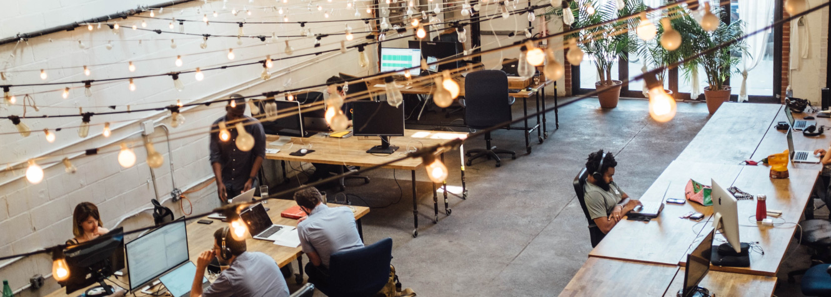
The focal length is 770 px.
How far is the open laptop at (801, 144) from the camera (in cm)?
631.2
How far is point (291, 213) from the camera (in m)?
5.883
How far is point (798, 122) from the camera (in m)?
7.277
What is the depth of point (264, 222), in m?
5.551
